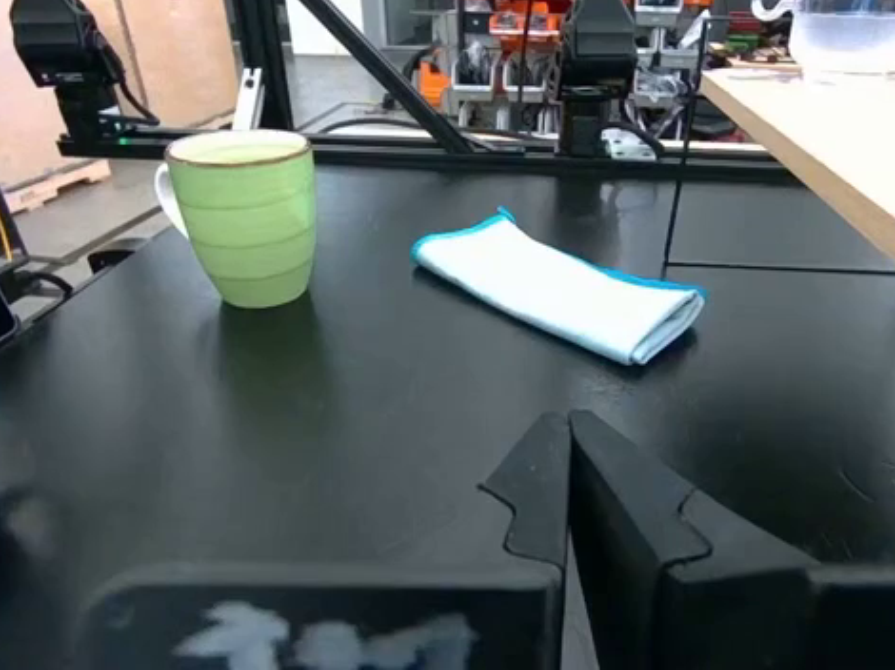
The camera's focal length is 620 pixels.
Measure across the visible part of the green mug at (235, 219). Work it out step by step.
True span ≈ 12.0 cm
Opposite edges: (232, 132), (239, 306)
Apparent span = √((239 - 232)² + (306 - 132)²) = 174 px
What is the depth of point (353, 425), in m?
0.334
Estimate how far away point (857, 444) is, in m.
0.319
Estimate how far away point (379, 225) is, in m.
0.594
